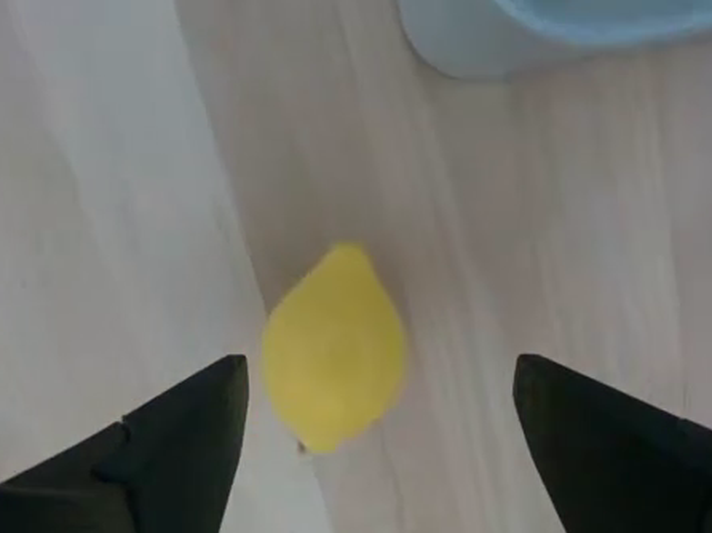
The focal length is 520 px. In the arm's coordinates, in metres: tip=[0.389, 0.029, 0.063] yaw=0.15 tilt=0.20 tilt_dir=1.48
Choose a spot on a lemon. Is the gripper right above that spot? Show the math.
Lemon: at (334, 347)
Going straight down, the gripper lands at: (371, 344)
Offset right in the image ≈ -0.010 m
Offset up in the image ≈ 0.001 m
Image right, in the arm's axes = (cos(yaw), sin(yaw)) = (cos(0.15), sin(0.15)) = (0.989, 0.149)
Image up, in the arm's axes = (-sin(yaw), cos(yaw)) = (-0.149, 0.989)
Move = offset right × image right + offset up × image up = -0.010 × (0.989, 0.149) + 0.001 × (-0.149, 0.989) = (-0.010, -0.001) m
Target = tip + move = (0.389, 0.029) + (-0.010, -0.001) = (0.379, 0.028) m
Length of the move = √((-0.010)² + (-0.001)²) = 0.010 m
Lined up (within 0.02 m)? 0.010 < 0.02, so yes
